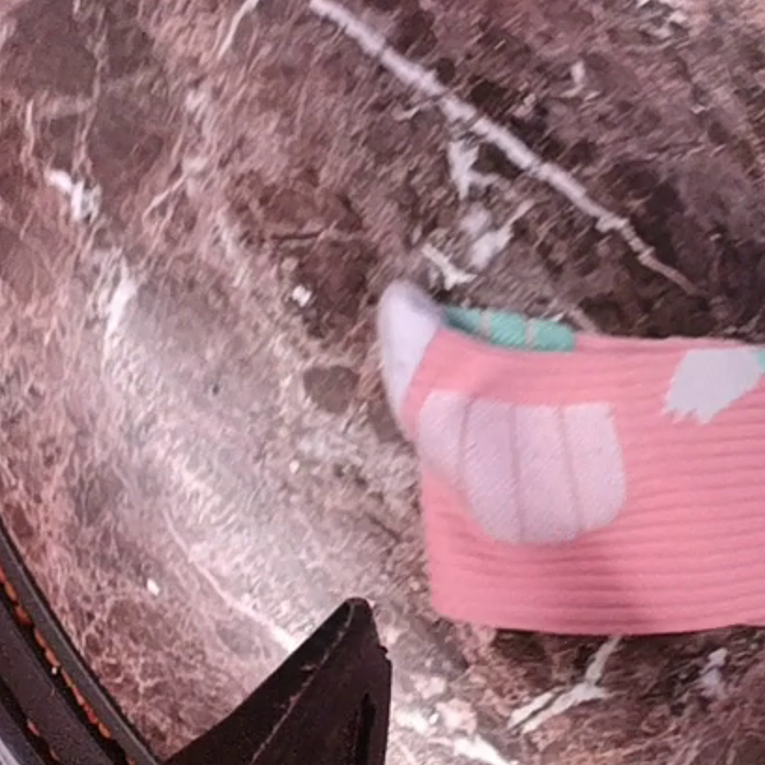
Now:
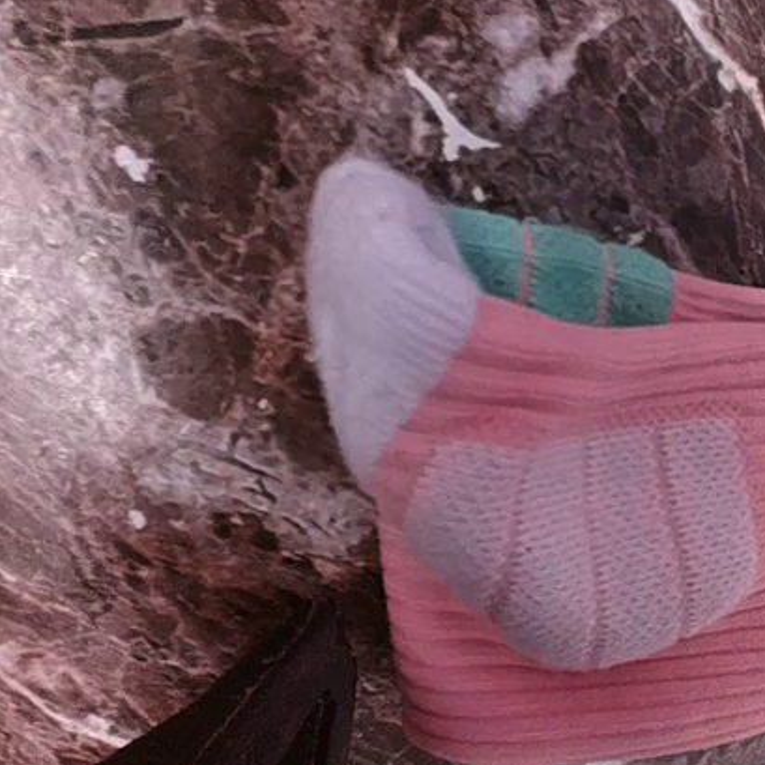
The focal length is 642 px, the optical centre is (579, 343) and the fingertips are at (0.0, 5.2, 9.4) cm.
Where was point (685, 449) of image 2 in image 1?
[575, 417]
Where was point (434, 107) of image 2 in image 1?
[439, 264]
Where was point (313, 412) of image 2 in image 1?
[386, 412]
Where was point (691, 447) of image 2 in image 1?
[579, 416]
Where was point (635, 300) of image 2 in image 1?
[545, 343]
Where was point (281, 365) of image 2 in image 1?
[371, 388]
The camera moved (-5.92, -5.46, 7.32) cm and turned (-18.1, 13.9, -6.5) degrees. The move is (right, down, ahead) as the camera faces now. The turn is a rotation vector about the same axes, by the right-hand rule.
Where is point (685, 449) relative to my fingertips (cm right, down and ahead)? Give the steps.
In image 1: (575, 417)
Lens distortion: small
Without the rotation = (575, 417) rotated by (18.1, -13.9, 6.5) degrees = (417, 200)
Parallax in x = 417 - 685 = -268 px
Pixels from centre = 417 - 579 = -162 px
Depth = (focal length * move right - pixels from centre * move ahead) / parallax = (642 * (-5.92) - (-162) * 7.32) / (-268) = (-3800.64 - (-1185.84)) / (-268) = -2614.8 / (-268) = 9.8 cm
Right of the camera = (x - centre x) * depth / focal length = (685 - 579) * 9.8 / 642 = 1.6 cm
Down from the camera = (y - centre y) * depth / focal length = (449 - 343) * 9.8 / 642 = 1.6 cm
From the fingertips = (right, down, depth) - fingertips = (1.6, 1.6, 9.8) - (0.0, 5.2, 9.4) = (1.6, -3.6, 0.4) cm
Between the fingers? no
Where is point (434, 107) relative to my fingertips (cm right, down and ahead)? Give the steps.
In image 1: (439, 264)
Lens distortion: large, but it mostly cancels out here
Without the rotation = (439, 264) rotated by (18.1, -13.9, 6.5) degrees = (262, -7)
Parallax in x = 262 - 434 = -172 px
Pixels from centre = 262 - 579 = -317 px
Depth = (focal length * move right - pixels from centre * move ahead) / parallax = (642 * (-5.92) - (-317) * 7.32) / (-172) = (-3800.64 - (-2320.44)) / (-172) = -1480.2 / (-172) = 8.6 cm
Right of the camera ~ -2.1 cm
Down from the camera ~ -3.4 cm
From the fingertips = (right, down, depth) - fingertips = (-2.1, -3.4, 8.6) - (0.0, 5.2, 9.4) = (-2.1, -8.6, -0.8) cm
Between the fingers? no
